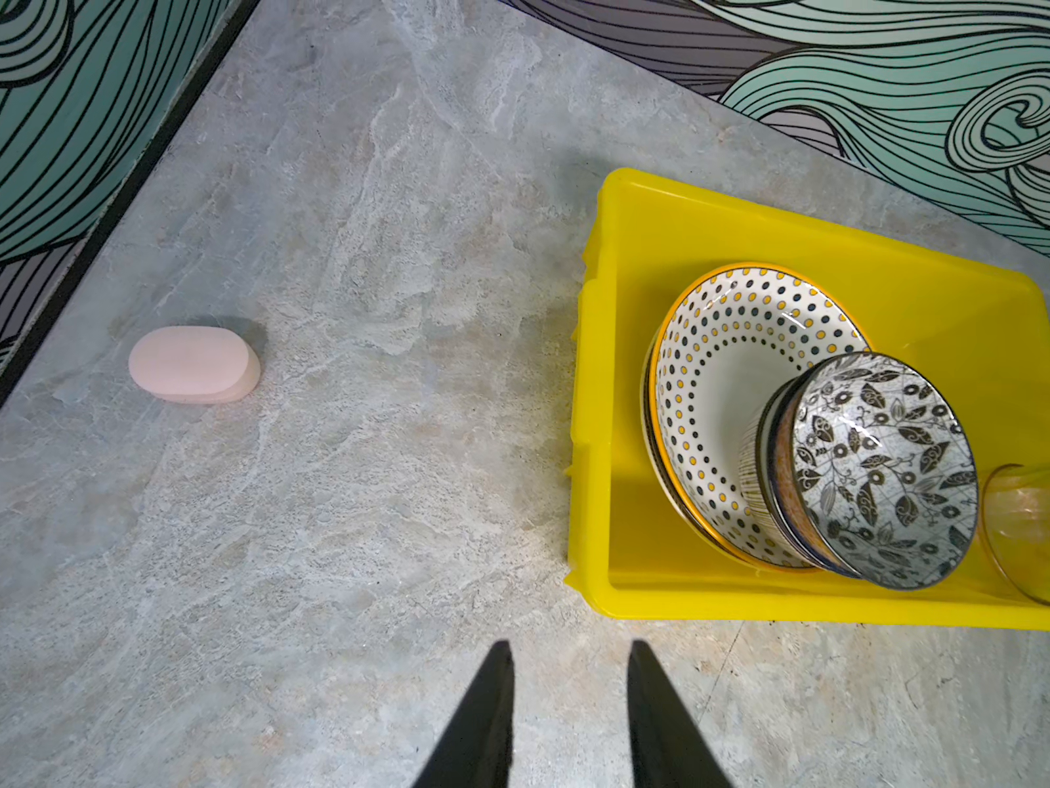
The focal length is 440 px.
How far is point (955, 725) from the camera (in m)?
0.34
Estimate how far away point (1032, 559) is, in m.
0.25
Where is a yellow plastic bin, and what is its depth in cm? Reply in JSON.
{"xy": [947, 313], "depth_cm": 38.1}
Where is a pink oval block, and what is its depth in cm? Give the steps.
Location: (186, 362)
Opposite edges: (193, 402), (196, 326)
Span in the image = sqrt((196 - 193)**2 + (402 - 326)**2) = 76 px
Physical span ~ 4.3 cm
Distance = focal length * physical span / span in the image = 440 * 4.3 / 76 = 24.9 cm
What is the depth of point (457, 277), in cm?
33.7
